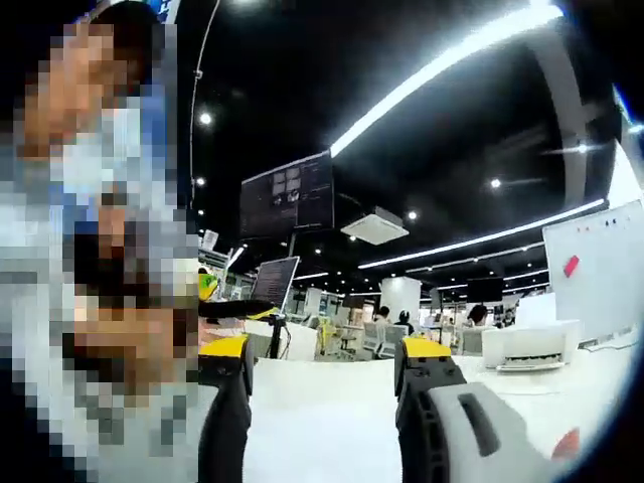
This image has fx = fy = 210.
Question: Depth estimate for the spot at column 253, row 410, please.
Answer: The camera is 23 cm from the spot at column 253, row 410.

Question: Determine whether the spot at column 363, row 414 is positioned farther from the camera than the spot at column 469, row 162.
Answer: no

Question: Find the distance between the spot at column 405, row 145 and the camera.
Answer: 228 cm, roughly.

Question: Which is the more distant of the spot at column 305, row 346 and the spot at column 336, row 293?
Answer: I think the spot at column 336, row 293.

Question: What distance separates the spot at column 341, row 92 from the camera?
Answer: Roughly 178 cm from the viewpoint.

